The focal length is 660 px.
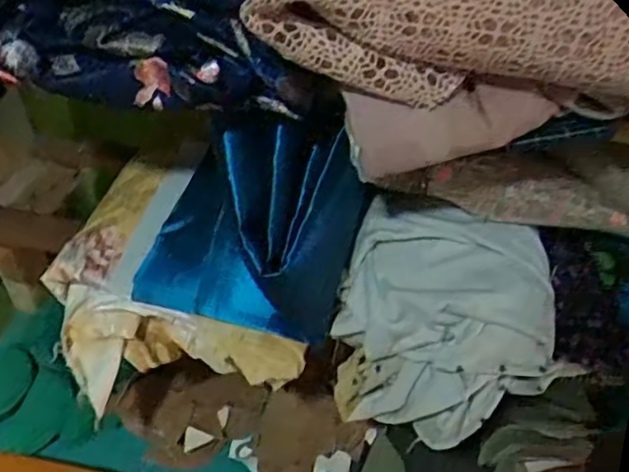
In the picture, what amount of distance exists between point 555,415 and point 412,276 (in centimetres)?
32.6

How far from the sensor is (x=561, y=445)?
2.448 feet

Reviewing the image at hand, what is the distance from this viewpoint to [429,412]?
1.881 feet

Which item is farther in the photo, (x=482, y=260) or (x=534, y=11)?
(x=482, y=260)

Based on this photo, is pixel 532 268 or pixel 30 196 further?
pixel 30 196

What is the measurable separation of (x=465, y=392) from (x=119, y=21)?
1.287 feet

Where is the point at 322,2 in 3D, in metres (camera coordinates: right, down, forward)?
(0.005, -0.130, 0.366)

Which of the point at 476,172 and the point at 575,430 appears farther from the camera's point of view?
the point at 575,430

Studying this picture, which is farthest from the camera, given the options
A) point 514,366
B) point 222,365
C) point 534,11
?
point 222,365

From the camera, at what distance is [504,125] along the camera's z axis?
440mm

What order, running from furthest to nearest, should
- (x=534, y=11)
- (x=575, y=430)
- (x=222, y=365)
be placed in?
1. (x=575, y=430)
2. (x=222, y=365)
3. (x=534, y=11)

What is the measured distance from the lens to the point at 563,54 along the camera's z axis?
37.4 cm

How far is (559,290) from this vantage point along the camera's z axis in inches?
23.31

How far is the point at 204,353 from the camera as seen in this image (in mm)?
594

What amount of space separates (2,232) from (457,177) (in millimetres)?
507

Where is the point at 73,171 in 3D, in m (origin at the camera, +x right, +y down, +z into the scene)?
(-0.314, -0.084, 0.859)

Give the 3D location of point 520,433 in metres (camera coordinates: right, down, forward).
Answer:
(0.234, 0.224, 0.748)

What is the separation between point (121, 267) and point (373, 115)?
11.42 inches

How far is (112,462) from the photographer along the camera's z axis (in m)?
0.778

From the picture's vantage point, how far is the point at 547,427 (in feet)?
2.460

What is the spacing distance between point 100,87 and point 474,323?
330mm

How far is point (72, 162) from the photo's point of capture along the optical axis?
852 mm

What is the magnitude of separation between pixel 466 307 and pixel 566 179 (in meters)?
0.138
